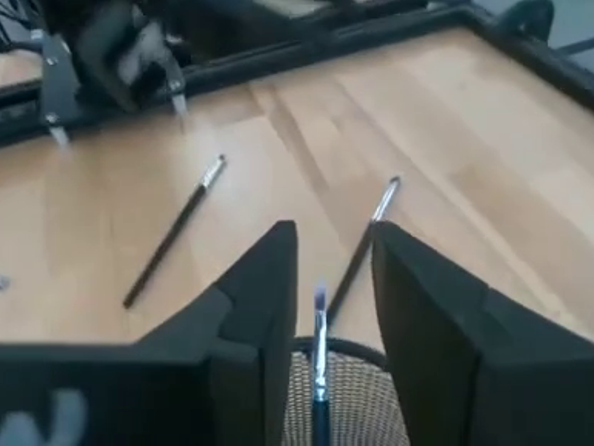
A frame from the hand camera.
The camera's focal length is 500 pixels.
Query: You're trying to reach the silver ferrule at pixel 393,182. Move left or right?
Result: Confirmed: right.
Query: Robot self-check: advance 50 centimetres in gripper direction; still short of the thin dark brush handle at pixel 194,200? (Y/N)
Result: N
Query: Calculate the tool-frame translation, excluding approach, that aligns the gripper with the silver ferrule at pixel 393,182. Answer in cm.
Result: The sideways and vertical offset from the gripper's axis to the silver ferrule at pixel 393,182 is 6.6 centimetres to the right and 8.3 centimetres down.
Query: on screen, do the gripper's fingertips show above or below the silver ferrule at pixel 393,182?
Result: The gripper's fingertips appear below the silver ferrule at pixel 393,182 in the photo.
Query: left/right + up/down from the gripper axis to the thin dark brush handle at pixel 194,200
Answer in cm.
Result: You'd move 8.1 centimetres to the left and 9.4 centimetres down.
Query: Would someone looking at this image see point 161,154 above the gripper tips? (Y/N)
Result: Y.
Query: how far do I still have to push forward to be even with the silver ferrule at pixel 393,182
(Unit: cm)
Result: Estimated 25.4 centimetres.
